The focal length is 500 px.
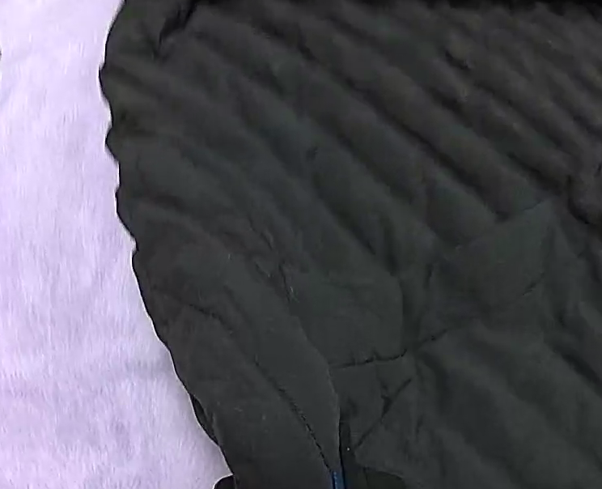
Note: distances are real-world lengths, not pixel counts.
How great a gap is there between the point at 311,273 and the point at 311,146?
51 mm

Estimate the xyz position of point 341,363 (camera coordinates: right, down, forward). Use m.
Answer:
(0.012, 0.035, 0.146)

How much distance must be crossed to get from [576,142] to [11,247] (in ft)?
0.786

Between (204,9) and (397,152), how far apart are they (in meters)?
0.114

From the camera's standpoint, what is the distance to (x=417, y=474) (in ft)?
0.475

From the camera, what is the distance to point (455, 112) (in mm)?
201

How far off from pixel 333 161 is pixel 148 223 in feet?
0.226

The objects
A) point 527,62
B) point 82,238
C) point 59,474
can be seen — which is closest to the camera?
point 59,474

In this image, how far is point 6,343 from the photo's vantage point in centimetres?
15.3

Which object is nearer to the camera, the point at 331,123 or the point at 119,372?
the point at 119,372

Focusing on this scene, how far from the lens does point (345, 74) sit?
0.199 m

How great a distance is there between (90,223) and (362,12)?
0.488 ft

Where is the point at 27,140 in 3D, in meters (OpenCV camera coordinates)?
(-0.117, -0.048, 0.189)

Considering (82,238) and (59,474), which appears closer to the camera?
(59,474)

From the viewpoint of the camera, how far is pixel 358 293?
0.157 meters

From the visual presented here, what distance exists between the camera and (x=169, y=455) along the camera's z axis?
0.139 m

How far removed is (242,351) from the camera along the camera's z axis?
0.124 metres

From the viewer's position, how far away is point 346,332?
149 mm

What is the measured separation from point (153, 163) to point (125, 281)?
42mm

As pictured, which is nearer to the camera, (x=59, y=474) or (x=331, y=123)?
(x=59, y=474)

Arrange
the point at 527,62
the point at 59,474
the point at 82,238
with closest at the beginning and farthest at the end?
the point at 59,474, the point at 82,238, the point at 527,62

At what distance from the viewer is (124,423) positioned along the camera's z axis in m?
0.143

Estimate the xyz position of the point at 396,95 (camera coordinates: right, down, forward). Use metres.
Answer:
(0.039, -0.063, 0.199)
